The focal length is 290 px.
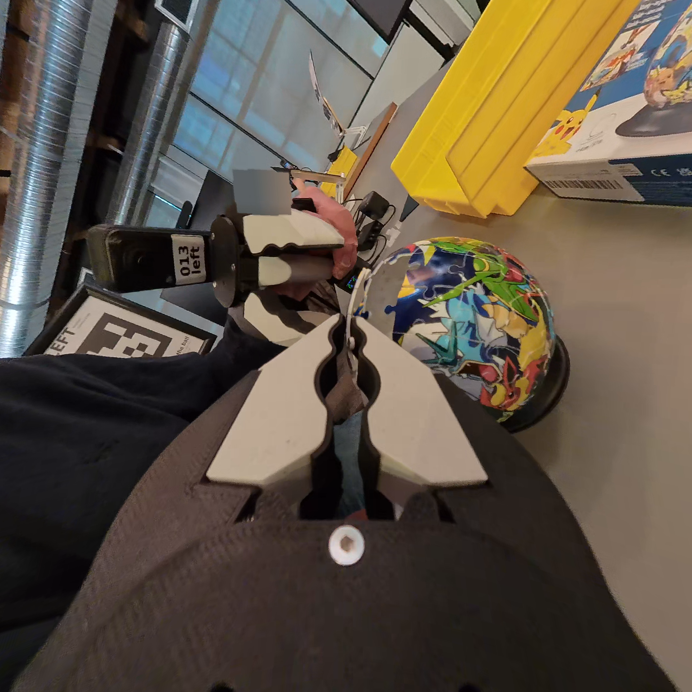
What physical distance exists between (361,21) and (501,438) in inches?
224.93

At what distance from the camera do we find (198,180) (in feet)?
13.526

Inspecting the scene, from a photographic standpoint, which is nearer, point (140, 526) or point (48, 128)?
point (140, 526)

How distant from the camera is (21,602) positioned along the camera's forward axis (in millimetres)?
206

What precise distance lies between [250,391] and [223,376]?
0.397 m

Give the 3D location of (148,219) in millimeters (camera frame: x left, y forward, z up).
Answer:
(3096, 4556, 1988)

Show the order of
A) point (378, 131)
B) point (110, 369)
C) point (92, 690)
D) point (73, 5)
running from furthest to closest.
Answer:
point (73, 5), point (378, 131), point (110, 369), point (92, 690)

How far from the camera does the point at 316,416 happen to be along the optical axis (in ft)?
0.259

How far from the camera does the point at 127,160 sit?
355.7 cm

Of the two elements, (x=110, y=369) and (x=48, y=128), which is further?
(x=48, y=128)

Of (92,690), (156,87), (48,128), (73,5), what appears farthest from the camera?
(156,87)

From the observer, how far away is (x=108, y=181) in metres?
3.922

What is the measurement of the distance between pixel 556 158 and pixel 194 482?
29.2 centimetres

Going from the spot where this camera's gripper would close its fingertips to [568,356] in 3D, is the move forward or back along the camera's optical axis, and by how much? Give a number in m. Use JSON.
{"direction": "forward", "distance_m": 0.035}

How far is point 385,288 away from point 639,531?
162 mm

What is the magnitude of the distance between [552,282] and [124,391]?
0.492 meters

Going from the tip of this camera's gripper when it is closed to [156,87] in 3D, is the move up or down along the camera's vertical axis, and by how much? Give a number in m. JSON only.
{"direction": "up", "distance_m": 2.928}

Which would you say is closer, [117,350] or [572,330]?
[572,330]

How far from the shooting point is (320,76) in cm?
403.8

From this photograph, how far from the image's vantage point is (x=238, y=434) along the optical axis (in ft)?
0.242

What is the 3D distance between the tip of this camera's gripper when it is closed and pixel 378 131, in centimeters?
178.0

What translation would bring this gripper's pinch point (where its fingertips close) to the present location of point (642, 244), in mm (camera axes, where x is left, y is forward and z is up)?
(-185, 29, 49)

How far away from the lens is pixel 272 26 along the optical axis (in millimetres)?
3756

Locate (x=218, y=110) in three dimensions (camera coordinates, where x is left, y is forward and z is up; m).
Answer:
(1.788, 4.074, 3.310)

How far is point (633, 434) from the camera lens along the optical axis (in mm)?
146

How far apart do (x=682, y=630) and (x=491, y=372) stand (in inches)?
4.49

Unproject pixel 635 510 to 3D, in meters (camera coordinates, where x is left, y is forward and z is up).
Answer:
(-0.133, 0.133, -0.076)
